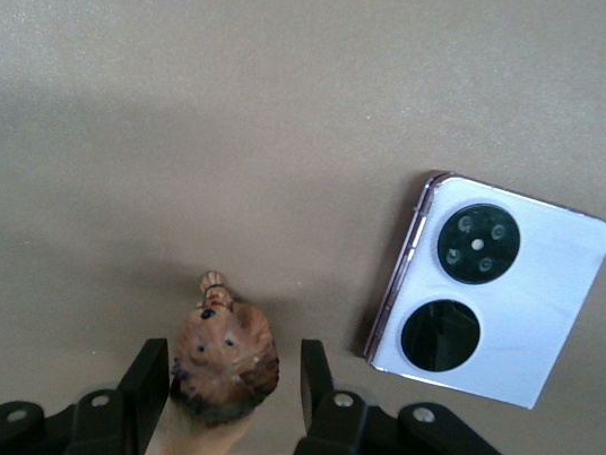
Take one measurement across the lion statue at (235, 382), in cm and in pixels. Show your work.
Real span ~ 2.9 cm
Edge pixels: (172, 375), (276, 387)
Span in the image = sqrt((276 - 172)**2 + (387 - 375)**2) = 105 px
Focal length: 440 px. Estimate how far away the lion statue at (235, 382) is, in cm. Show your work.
Depth = focal length * real span / span in the image = 440 * 2.9 / 105 = 12.2 cm
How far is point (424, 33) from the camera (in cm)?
16.4
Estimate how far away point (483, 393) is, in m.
0.177
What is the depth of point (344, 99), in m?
0.169
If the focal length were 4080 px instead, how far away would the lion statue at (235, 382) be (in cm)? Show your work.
Depth = focal length * real span / span in the image = 4080 * 2.9 / 105 = 112.7 cm
